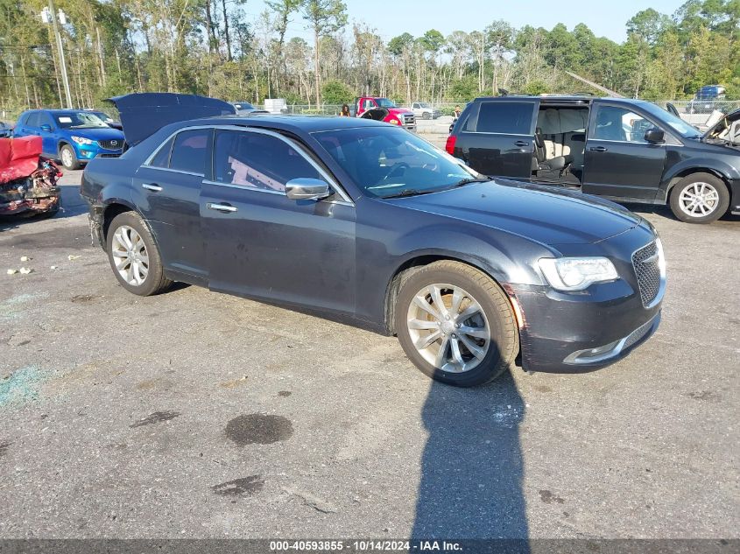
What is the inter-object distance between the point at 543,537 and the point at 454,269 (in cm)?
165

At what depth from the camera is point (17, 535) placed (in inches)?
100

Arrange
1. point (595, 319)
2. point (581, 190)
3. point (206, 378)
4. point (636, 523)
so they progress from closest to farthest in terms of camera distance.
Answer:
point (636, 523)
point (595, 319)
point (206, 378)
point (581, 190)

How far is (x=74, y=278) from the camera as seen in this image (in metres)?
6.47

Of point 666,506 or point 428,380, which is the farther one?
point 428,380

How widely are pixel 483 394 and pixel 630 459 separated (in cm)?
96

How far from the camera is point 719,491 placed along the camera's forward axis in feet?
9.00

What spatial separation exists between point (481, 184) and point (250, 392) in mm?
2410

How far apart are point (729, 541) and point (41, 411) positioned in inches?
145

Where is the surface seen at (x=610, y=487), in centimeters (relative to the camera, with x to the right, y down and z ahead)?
(114, 100, 281)

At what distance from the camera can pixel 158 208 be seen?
5172mm

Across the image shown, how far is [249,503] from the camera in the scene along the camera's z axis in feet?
8.95

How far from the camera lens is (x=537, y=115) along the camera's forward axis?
360 inches

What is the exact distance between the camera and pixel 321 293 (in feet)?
14.0

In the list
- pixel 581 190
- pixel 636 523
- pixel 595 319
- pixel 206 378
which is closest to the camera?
pixel 636 523

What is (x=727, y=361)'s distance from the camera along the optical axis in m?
4.12

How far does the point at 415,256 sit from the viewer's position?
380 centimetres

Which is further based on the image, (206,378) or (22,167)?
(22,167)

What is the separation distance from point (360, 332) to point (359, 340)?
19 cm

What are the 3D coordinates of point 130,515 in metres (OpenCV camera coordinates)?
(-1.08, 1.08, 2.66)

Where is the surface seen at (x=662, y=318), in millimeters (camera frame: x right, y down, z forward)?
(2469, 347, 4992)

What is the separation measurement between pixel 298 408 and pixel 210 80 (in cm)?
5573

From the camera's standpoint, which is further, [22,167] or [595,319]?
[22,167]
